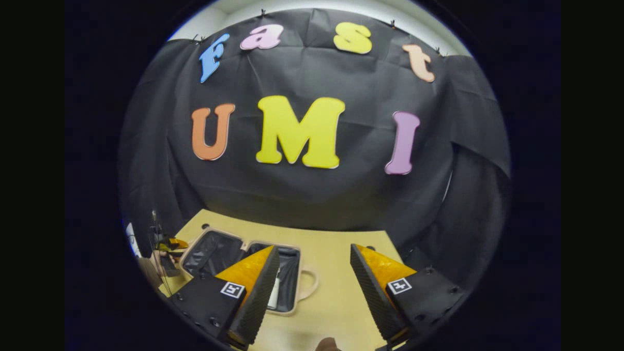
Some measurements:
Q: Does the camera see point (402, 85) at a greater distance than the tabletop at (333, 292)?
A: yes
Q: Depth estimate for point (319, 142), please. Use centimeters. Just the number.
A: 65.3
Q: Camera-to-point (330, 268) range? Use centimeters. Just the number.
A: 54.6
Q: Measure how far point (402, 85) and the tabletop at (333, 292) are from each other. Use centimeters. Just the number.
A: 100.3
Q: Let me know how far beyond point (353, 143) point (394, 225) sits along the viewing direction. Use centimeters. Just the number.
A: 13.7
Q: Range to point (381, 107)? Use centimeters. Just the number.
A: 58.9
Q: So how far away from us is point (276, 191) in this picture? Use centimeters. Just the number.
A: 73.3
